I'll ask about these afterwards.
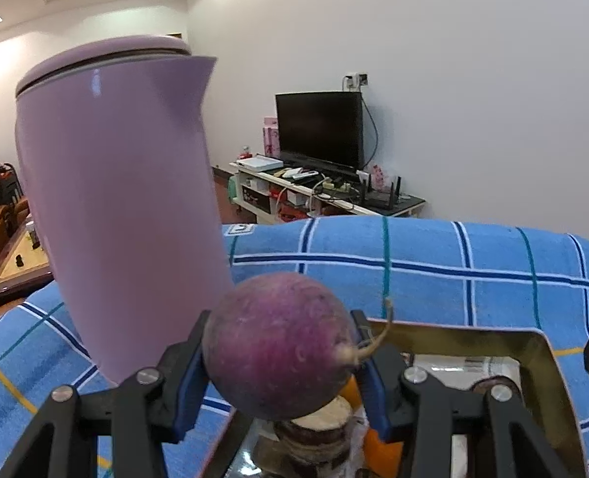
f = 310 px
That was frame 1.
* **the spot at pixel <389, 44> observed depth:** 131 cm.
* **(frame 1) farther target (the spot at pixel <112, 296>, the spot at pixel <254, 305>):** The spot at pixel <112, 296>.
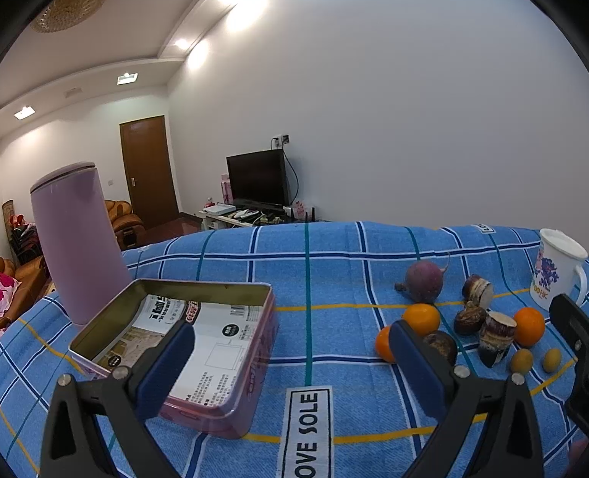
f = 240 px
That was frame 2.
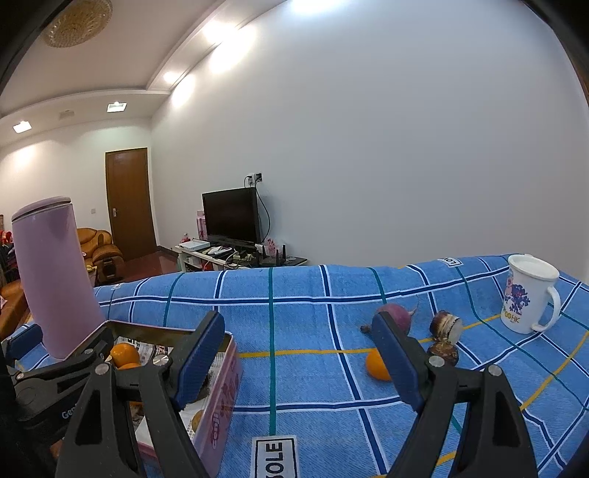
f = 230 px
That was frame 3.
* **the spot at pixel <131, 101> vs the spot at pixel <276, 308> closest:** The spot at pixel <276, 308>.
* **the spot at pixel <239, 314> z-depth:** 29 cm.
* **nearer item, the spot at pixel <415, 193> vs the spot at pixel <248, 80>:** The spot at pixel <415, 193>.
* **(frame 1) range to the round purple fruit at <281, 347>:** 8 cm.
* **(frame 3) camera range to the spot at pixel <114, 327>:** 22 cm.
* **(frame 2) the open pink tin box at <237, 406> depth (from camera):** 12 cm.
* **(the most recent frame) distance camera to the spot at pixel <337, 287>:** 31 cm.
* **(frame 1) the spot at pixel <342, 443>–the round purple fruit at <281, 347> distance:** 10 cm.
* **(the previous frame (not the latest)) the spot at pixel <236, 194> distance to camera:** 221 cm.
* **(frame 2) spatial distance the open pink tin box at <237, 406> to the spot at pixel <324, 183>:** 158 cm.
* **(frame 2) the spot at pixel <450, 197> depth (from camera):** 101 cm.
